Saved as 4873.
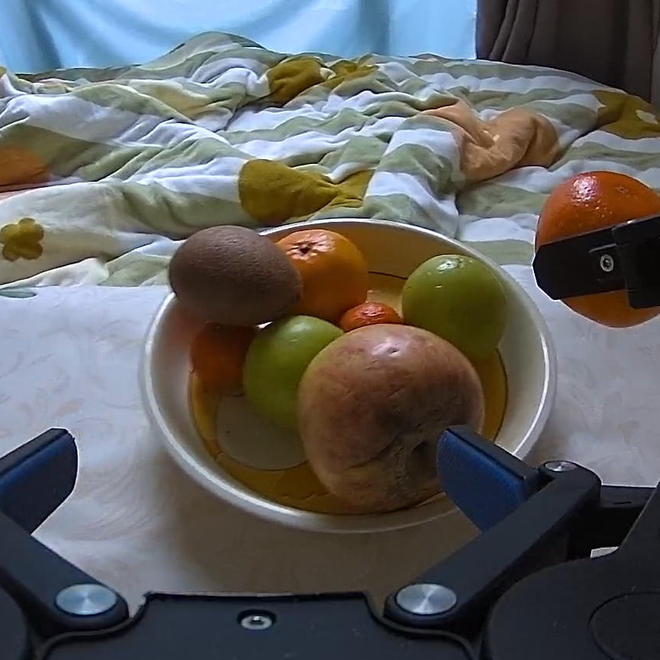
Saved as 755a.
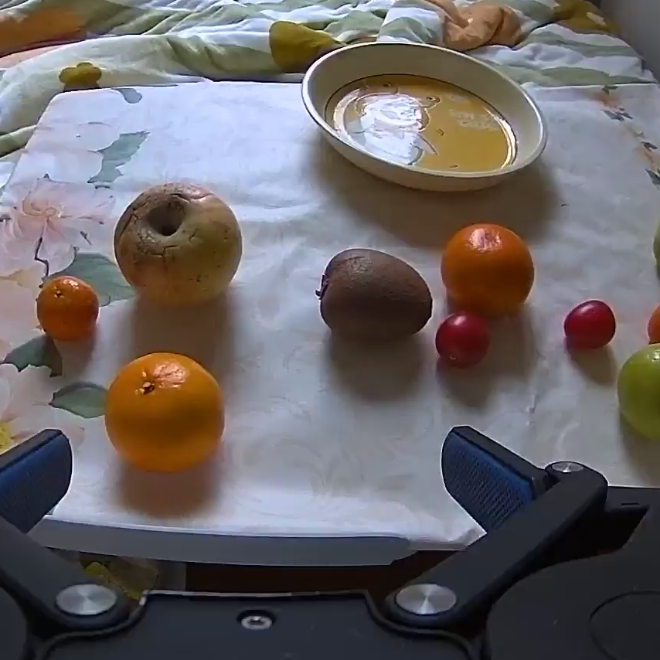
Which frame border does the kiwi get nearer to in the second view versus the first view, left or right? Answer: right
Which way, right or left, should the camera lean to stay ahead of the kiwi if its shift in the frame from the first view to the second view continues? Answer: right
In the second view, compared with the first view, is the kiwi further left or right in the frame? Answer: right
